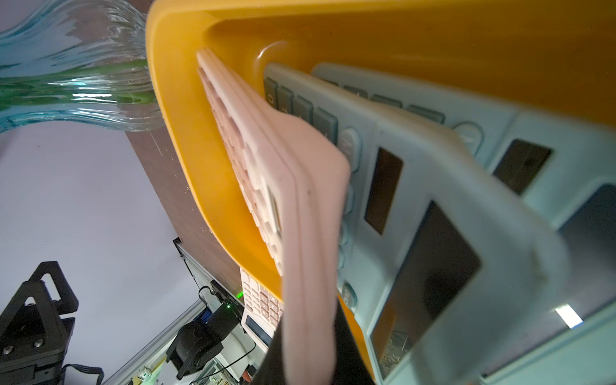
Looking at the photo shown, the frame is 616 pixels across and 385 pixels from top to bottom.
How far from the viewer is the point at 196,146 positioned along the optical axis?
145 mm

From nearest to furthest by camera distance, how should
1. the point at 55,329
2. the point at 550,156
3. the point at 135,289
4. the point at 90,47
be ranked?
the point at 550,156
the point at 90,47
the point at 55,329
the point at 135,289

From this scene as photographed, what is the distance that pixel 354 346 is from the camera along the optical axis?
62 millimetres

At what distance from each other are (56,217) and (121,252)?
161 millimetres

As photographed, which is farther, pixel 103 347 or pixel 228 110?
pixel 103 347

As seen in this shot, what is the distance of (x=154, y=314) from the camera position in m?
0.73

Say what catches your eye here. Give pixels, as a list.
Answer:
- pink calculator [309, 206]

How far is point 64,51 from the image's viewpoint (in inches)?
6.44

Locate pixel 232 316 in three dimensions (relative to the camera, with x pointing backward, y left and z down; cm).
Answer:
(-53.9, 19.0, 29.9)

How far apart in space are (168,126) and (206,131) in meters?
0.02

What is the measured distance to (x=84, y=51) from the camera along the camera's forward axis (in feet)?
0.55

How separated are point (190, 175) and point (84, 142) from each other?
533 mm

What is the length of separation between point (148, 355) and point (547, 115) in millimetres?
1034

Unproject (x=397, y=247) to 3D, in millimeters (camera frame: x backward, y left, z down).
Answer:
(-75, -31, 19)

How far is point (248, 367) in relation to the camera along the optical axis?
32.66 inches

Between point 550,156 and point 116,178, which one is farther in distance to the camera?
point 116,178

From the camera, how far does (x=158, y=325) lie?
0.75 metres

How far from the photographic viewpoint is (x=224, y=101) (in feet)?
0.28
